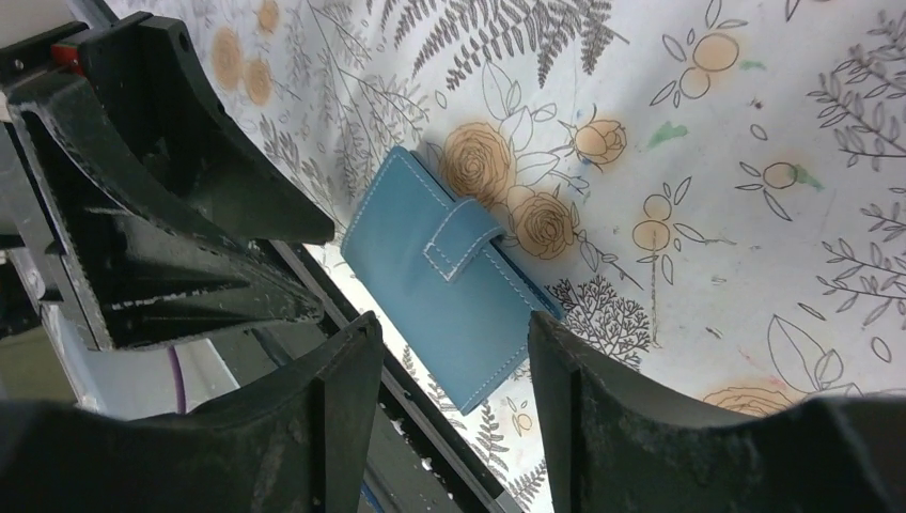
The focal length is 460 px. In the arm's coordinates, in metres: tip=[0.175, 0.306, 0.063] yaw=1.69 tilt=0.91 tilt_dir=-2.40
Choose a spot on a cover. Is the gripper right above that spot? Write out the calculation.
Cover: at (449, 288)
Spot straight below the gripper: (513, 295)
Gap right in the image ≈ -0.030 m
Gap up in the image ≈ 0.000 m
Image right, in the arm's axes = (cos(yaw), sin(yaw)) = (cos(1.69), sin(1.69)) = (-0.119, 0.993)
Image up, in the arm's axes = (-sin(yaw), cos(yaw)) = (-0.993, -0.119)
Move = gap right × image right + gap up × image up = -0.030 × (-0.119, 0.993) + 0.000 × (-0.993, -0.119) = (0.004, -0.030) m
New position = tip + move = (0.175, 0.306) + (0.004, -0.030) = (0.179, 0.276) m
Distance to move = √(0.004² + (-0.030)²) = 0.030 m
Lined up (within 0.02 m)? 0.030 ≥ 0.02, so no
